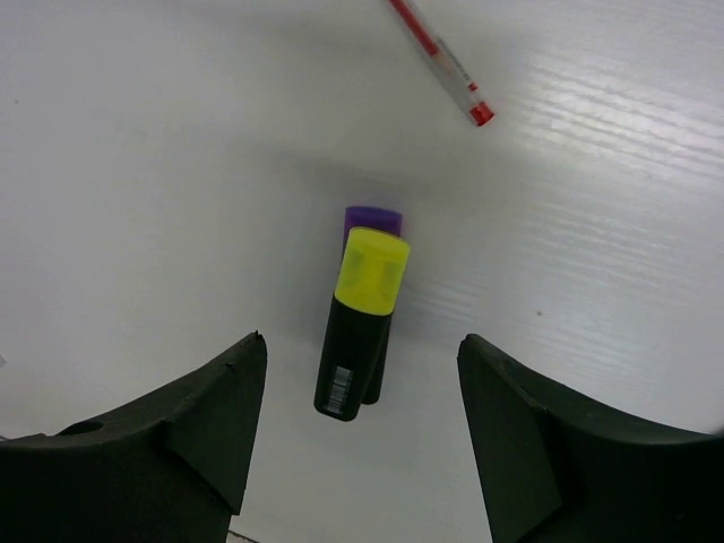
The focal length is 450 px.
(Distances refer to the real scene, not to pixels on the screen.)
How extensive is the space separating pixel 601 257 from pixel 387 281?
9.4 cm

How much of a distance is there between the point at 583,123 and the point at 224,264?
7.14 inches

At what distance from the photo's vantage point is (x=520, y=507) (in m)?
0.092

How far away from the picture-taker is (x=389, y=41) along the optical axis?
179 mm

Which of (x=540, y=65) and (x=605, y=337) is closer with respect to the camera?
(x=540, y=65)

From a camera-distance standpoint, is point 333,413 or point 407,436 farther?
point 407,436

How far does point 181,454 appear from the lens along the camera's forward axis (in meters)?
0.080

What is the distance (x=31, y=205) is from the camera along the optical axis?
0.252m

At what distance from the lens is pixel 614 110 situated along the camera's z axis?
17.0 centimetres

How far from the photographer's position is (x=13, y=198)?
0.253 metres

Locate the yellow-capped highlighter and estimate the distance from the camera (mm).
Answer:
[363,306], 191 mm

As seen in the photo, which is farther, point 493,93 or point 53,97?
point 53,97

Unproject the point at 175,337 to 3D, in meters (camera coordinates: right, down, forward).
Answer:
(-0.115, 0.036, 0.263)

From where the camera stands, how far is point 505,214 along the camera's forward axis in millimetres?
194

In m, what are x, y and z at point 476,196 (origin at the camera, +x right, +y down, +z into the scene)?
(0.046, -0.035, 0.194)

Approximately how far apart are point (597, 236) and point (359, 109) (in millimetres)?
116

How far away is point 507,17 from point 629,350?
153mm

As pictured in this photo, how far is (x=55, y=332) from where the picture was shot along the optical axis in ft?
0.936
